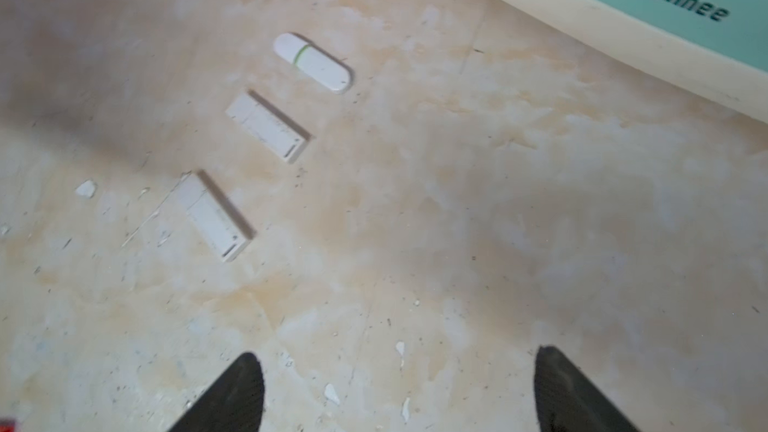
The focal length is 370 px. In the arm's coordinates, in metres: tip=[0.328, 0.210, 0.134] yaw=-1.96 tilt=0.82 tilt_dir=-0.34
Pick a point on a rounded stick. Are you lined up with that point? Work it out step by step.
Rounded stick: pixel (313, 61)
Where the gripper would land if lowered vertically: (409, 336)
Offset right in the picture ~ -0.065 m
Offset up in the picture ~ 0.160 m
Picture right, in the arm's axes = (cos(yaw), sin(yaw)) = (cos(-1.96), sin(-1.96)) = (-0.379, -0.925)
Picture up, in the arm's axes = (-sin(yaw), cos(yaw)) = (0.925, -0.379)
Move = offset right * picture right + offset up * picture up = -0.065 * (-0.379, -0.925) + 0.160 * (0.925, -0.379) = (0.173, -0.001) m
Goal = tip + move = (0.328, 0.210) + (0.173, -0.001) = (0.501, 0.209) m
Length of the move = sqrt(0.173**2 + (-0.001)**2) = 0.173 m
Lined up (within 0.02 m)? 0.173 >= 0.02, so no
